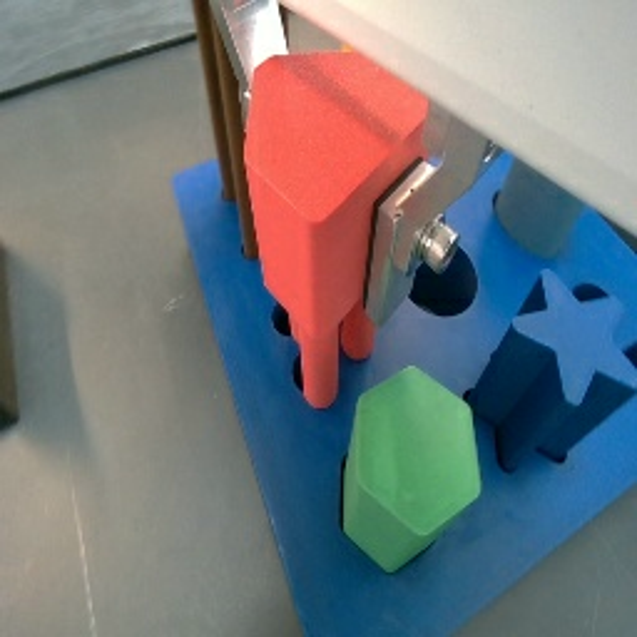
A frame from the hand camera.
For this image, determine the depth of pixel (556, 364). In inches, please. 5.2 inches, roughly.
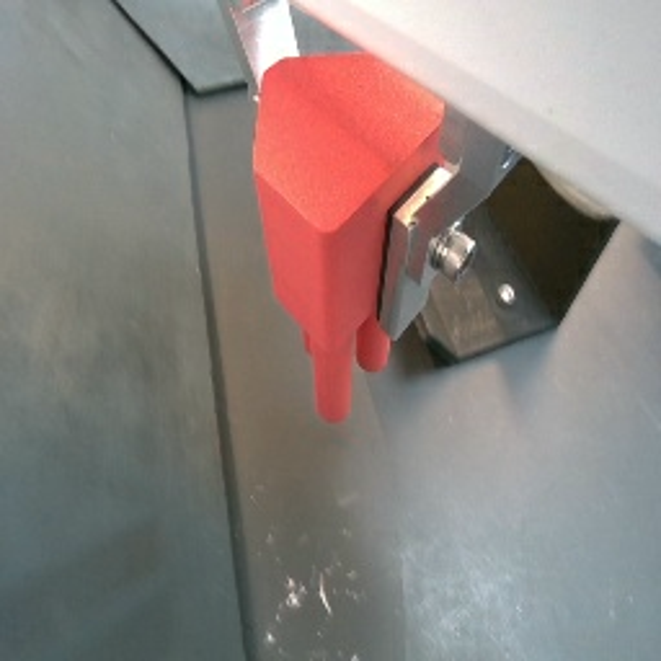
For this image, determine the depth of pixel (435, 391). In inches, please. 9.7 inches, roughly.
